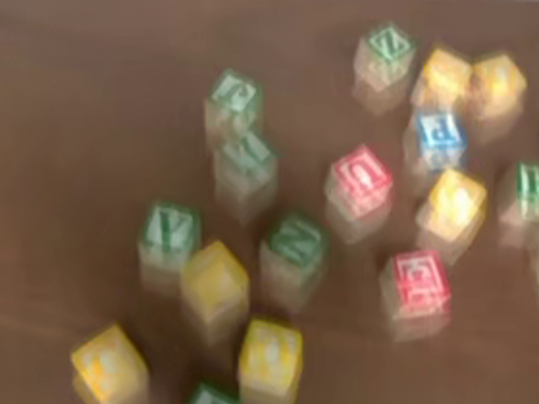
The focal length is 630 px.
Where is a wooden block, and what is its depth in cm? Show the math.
Pixel: (235, 95)
Endpoints: (205, 108), (260, 108)
Size in the image = 260 - 205 = 55 px
Actual size: about 3.7 cm
Depth = focal length * actual size / size in the image = 630 * 3.7 / 55 = 42.4 cm
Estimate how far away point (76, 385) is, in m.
0.354
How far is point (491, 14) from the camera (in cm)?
50.7
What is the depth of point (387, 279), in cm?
37.7
